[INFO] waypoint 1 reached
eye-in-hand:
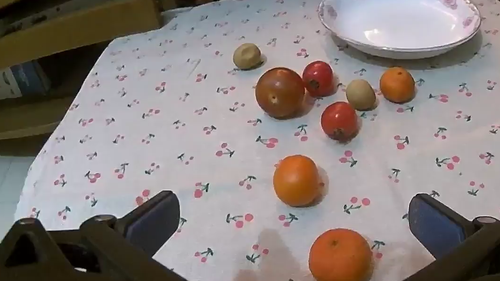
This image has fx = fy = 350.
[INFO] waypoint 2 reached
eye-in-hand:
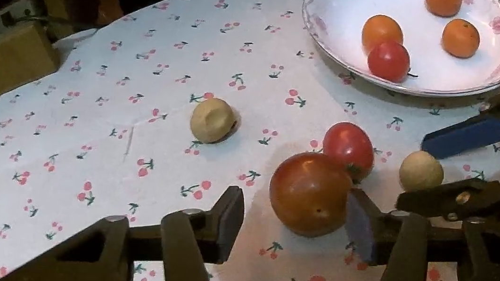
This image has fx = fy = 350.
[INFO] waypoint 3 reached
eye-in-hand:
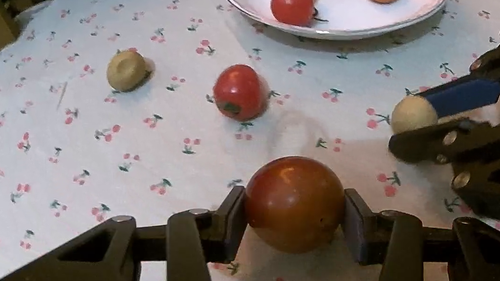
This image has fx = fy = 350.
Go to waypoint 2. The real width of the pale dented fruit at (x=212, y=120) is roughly 0.030 m.
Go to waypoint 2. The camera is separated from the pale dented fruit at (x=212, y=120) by 0.209 m.
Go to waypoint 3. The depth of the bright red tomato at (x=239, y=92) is 0.191 m.
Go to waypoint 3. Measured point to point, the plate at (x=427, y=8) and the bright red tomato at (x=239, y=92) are 0.135 m apart.
